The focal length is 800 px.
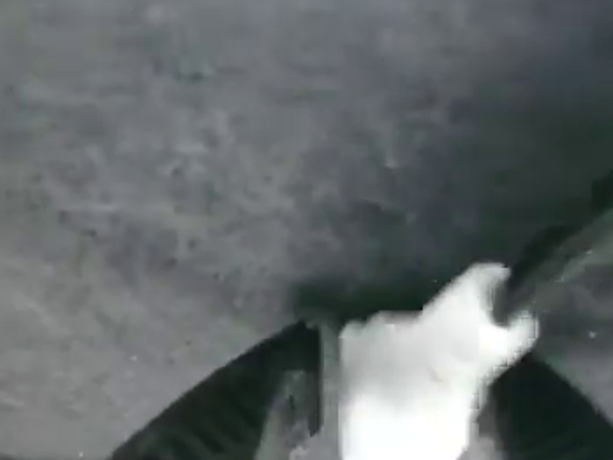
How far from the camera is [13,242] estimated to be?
0.12m

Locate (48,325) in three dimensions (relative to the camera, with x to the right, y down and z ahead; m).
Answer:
(-0.044, 0.016, 0.143)

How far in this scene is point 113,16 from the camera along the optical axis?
7.3cm

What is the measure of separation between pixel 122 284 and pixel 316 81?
0.06m

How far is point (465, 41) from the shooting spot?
0.07 metres

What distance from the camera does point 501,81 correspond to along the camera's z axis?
0.07 metres

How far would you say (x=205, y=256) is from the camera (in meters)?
0.11

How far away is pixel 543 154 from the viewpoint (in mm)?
79

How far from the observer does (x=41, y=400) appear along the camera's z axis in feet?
0.61

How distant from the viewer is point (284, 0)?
6.8cm

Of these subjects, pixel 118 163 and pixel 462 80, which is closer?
pixel 462 80

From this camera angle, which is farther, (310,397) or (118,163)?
(310,397)

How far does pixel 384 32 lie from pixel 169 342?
0.290 feet

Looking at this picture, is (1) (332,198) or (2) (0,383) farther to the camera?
(2) (0,383)

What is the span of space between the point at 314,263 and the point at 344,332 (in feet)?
0.06

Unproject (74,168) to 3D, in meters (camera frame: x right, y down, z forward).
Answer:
(-0.027, -0.007, 0.096)
